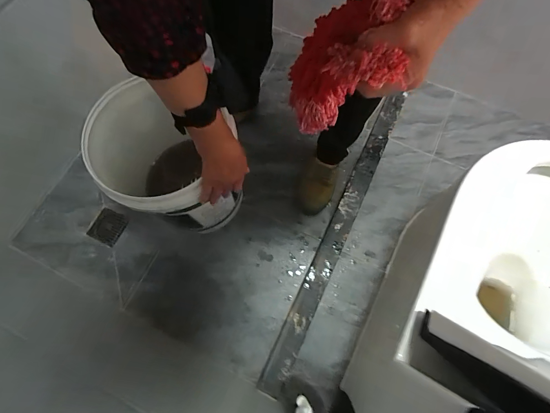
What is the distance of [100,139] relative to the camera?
574 mm

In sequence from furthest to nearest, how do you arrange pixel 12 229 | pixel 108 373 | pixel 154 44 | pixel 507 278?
pixel 12 229
pixel 108 373
pixel 507 278
pixel 154 44

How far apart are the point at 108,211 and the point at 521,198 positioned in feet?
3.40

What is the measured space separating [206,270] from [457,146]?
92.3 centimetres

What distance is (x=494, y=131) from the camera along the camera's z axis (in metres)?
1.01

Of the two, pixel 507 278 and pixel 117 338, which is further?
pixel 117 338

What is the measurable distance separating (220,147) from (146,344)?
24.08 inches

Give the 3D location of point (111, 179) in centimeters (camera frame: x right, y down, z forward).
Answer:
(-34.3, -5.7, 60.3)

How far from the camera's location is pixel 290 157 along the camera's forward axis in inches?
37.34

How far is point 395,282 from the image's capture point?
771mm

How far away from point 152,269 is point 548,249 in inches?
36.74

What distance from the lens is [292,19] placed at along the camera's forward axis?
0.86 m

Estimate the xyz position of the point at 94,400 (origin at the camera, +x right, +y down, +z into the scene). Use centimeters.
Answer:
(-45.3, 48.6, 72.3)

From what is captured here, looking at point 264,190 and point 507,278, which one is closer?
point 507,278

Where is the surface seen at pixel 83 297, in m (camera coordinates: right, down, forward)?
(-0.496, 0.235, 0.745)

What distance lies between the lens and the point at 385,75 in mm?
288

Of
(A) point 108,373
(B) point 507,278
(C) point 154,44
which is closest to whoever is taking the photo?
(C) point 154,44

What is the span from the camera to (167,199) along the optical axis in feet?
1.78

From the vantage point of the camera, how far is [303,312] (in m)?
0.74

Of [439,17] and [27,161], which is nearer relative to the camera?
[439,17]

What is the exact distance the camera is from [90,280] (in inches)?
30.41

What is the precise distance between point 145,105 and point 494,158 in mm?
738

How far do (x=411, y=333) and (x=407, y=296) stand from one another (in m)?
0.28
